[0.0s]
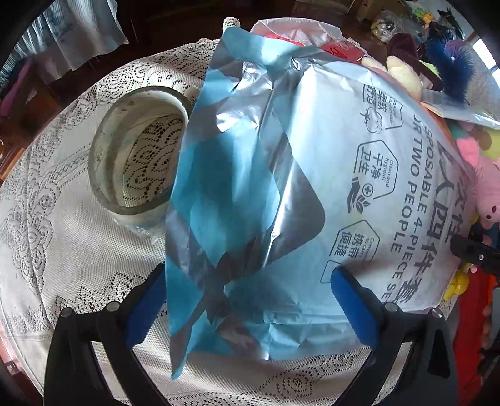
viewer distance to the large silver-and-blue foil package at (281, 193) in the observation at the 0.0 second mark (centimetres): 10.3
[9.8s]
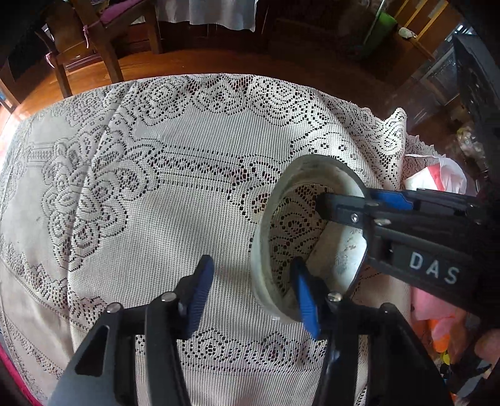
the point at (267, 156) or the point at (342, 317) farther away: point at (267, 156)
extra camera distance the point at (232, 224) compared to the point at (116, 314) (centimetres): 7.6
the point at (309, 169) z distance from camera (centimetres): 11.8
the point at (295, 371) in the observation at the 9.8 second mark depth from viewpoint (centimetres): 11.7
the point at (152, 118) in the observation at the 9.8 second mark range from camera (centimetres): 14.6
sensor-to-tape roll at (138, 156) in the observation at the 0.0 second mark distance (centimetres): 13.8
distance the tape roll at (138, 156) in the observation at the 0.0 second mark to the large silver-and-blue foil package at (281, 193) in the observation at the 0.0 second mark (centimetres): 12.3
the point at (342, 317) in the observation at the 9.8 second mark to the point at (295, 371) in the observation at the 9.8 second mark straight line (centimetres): 10.6
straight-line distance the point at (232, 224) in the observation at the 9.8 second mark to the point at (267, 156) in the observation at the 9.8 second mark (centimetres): 6.2
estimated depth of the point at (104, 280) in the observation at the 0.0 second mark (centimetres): 11.5
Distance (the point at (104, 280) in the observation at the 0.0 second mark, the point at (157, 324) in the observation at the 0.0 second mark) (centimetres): 5.6
